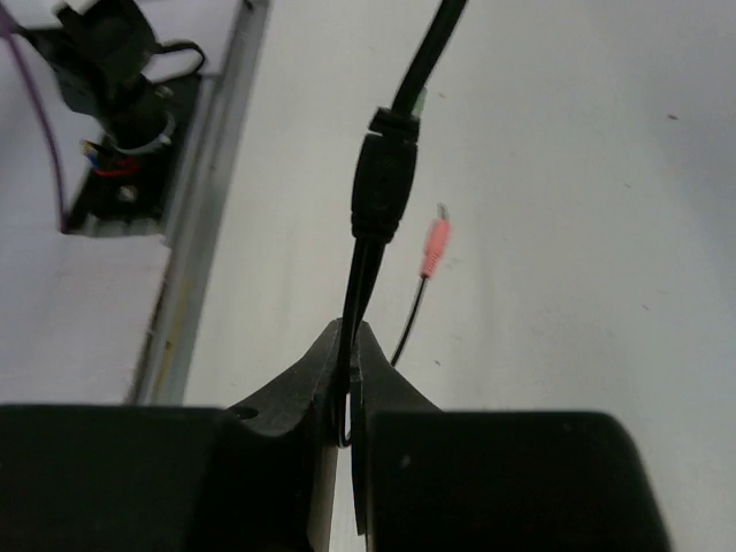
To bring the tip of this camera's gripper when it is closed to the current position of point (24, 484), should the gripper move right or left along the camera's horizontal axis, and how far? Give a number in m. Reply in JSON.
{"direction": "left", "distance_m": 0.017}

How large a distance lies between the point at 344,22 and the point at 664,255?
44.4 centimetres

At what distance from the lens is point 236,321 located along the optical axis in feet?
1.158

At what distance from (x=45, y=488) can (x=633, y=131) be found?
0.476 metres

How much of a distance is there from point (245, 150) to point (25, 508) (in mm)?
459

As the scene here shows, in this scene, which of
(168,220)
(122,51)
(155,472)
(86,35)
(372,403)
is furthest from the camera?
(168,220)

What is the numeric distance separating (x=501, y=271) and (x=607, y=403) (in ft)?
0.380

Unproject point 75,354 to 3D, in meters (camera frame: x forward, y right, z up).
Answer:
(0.354, -0.233, -0.057)

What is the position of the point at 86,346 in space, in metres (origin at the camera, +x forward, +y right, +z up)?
(0.356, -0.225, -0.051)

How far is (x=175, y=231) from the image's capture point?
1.350 feet

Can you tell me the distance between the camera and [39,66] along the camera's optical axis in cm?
57.8

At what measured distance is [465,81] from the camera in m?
0.463

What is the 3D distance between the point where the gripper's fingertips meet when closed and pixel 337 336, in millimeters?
26

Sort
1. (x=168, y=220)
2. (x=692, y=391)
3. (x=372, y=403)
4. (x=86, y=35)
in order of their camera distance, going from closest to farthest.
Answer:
(x=372, y=403)
(x=692, y=391)
(x=86, y=35)
(x=168, y=220)

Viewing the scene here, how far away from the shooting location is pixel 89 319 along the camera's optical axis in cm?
37.0

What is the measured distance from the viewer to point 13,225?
44.0 cm

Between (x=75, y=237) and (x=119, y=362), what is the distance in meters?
0.154

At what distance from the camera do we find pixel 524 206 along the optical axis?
374 millimetres

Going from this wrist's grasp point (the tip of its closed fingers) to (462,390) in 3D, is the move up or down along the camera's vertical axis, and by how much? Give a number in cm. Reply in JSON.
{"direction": "down", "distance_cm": 5.6}

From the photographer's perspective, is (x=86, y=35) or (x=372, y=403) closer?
(x=372, y=403)

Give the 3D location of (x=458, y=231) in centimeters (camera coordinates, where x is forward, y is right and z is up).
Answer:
(37.0, 7.4, 4.2)

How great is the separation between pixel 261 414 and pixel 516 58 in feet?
1.663

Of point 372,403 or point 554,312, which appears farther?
point 554,312

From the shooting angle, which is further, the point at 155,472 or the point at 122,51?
the point at 122,51

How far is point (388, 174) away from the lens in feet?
0.264

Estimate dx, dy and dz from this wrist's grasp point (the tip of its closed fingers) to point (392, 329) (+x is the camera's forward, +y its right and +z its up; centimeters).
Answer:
(18.4, 2.4, -1.8)

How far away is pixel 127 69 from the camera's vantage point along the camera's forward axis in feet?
1.227
